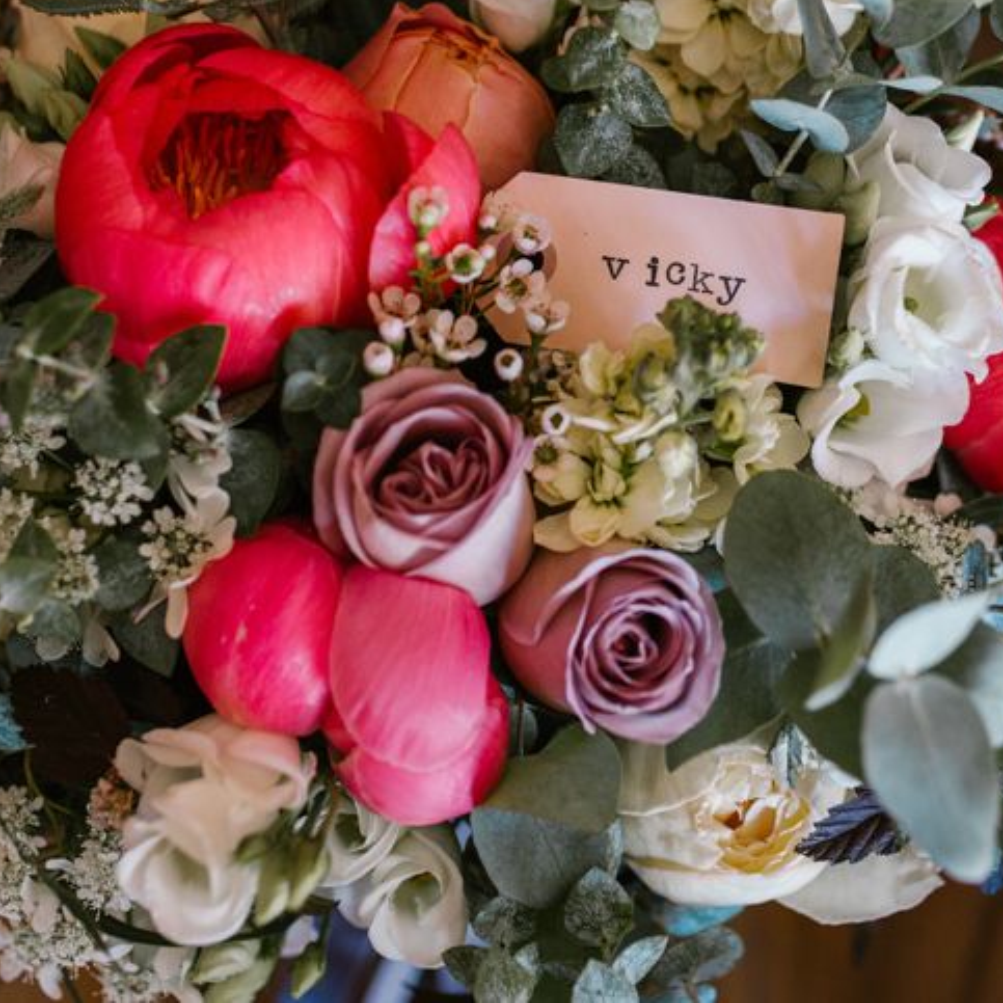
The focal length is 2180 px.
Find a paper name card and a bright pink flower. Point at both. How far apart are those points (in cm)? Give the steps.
Paper name card: at (682, 262), depth ≈ 52.4 cm
Bright pink flower: at (235, 196), depth ≈ 52.0 cm
Difference in the image plane ≈ 10.8 cm
Depth difference = 52.4 - 52.0 = 0.4 cm
Straight-line distance = √(difference in the image plane² + depth difference²) = √(10.8² + 0.4²) = 10.8 cm
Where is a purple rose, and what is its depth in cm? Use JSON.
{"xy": [428, 484], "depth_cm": 48.1}
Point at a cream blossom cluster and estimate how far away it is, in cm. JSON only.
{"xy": [910, 312], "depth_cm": 51.7}
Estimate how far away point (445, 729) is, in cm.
47.5
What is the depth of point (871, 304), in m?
0.504
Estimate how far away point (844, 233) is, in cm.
52.4
